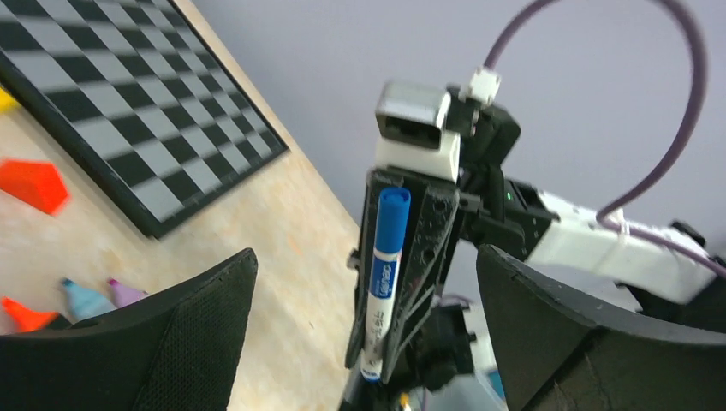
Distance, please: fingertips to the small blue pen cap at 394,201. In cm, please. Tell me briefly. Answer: Around 4 cm, I'd say.
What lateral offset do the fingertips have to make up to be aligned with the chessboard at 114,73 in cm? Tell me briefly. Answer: 27 cm to the left, roughly.
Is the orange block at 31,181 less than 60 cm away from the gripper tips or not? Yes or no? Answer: Yes
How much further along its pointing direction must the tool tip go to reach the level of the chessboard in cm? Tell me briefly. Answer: Approx. 27 cm.
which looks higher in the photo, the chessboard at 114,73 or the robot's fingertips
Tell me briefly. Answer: The chessboard at 114,73 is higher in the photo.
